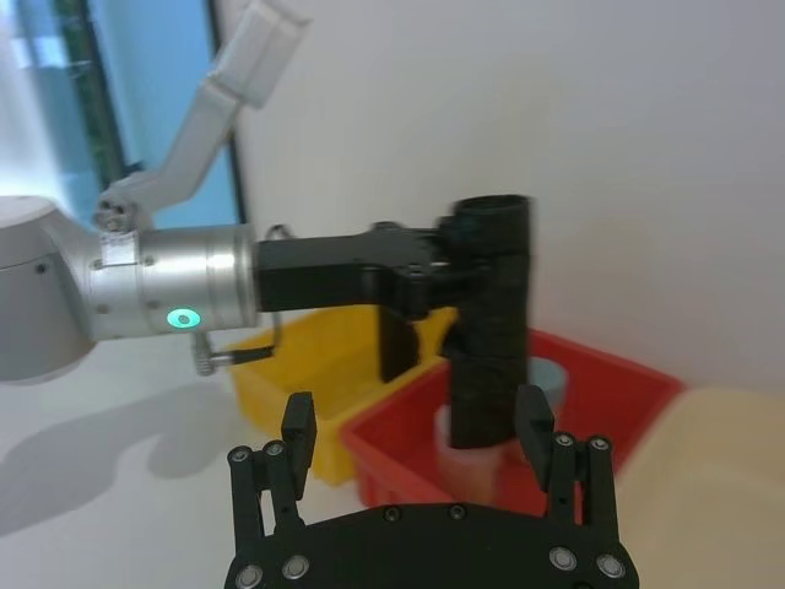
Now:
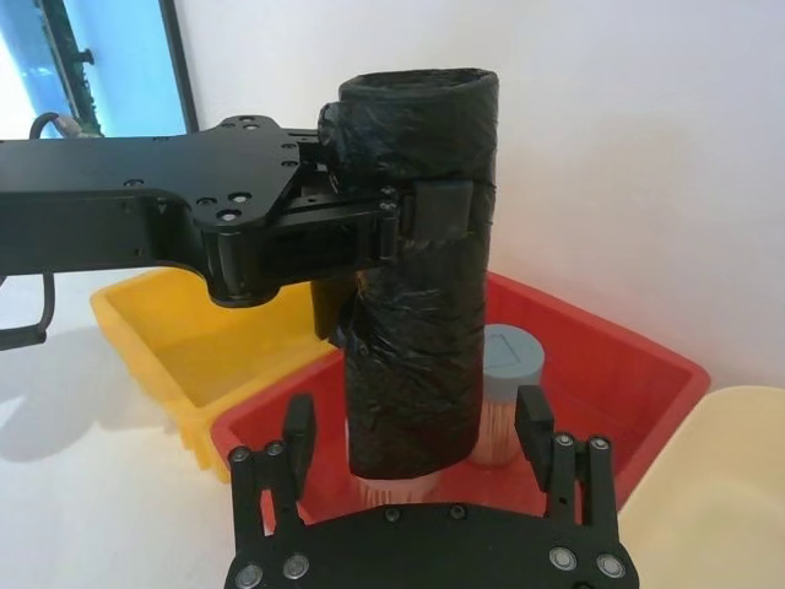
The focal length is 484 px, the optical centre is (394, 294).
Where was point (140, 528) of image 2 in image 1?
hidden
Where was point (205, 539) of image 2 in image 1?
hidden
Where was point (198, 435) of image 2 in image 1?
[322, 440]
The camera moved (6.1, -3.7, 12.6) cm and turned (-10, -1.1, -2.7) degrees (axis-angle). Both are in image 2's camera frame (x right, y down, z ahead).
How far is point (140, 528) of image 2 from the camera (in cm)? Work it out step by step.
In image 1: hidden, so can't triangulate
Estimated depth ≈ 29.7 cm
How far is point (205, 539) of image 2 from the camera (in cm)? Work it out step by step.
In image 1: hidden, so can't triangulate
Estimated depth ≈ 28.9 cm
